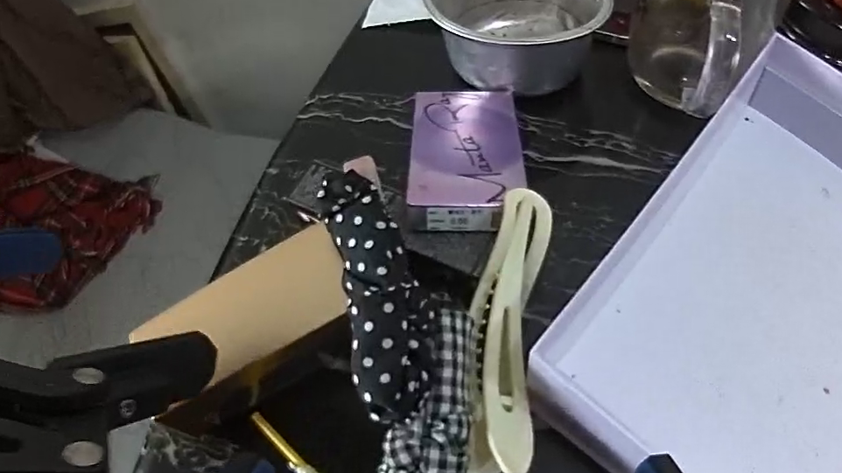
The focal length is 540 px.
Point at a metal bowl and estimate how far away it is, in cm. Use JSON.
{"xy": [520, 12], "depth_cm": 29.2}
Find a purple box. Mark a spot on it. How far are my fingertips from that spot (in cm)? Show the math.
Where the fingertips would meet: at (460, 459), depth ≈ 12.9 cm
Purple box: at (463, 161), depth ≈ 22.7 cm
Ahead = object depth - fingertip depth = 22.7 - 12.9 = 9.8 cm
Right of the fingertips ≈ 0.2 cm
Down from the fingertips ≈ -10.1 cm
Distance = √(ahead² + right² + down²) = √(9.8² + 0.2² + (-10.1)²) = 14.1 cm
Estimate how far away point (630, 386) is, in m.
0.209
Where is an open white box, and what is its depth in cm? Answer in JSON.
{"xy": [800, 309], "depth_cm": 21.4}
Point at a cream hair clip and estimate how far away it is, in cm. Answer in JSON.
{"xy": [511, 327], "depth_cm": 20.6}
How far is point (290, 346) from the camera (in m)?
0.196
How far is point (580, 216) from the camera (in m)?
0.247
